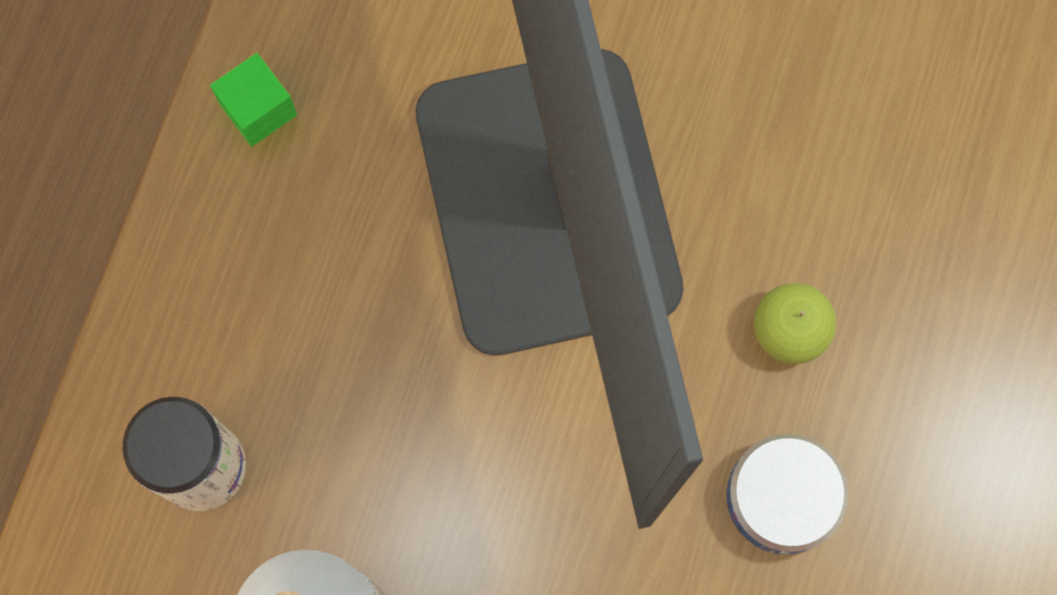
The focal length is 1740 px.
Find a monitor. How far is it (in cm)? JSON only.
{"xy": [529, 238], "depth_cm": 131.9}
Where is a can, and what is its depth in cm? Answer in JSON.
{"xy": [183, 454], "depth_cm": 116.9}
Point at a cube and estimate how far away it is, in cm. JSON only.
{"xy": [253, 99], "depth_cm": 130.7}
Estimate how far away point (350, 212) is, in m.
1.333
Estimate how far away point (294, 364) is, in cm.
130.7
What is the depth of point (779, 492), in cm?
125.2
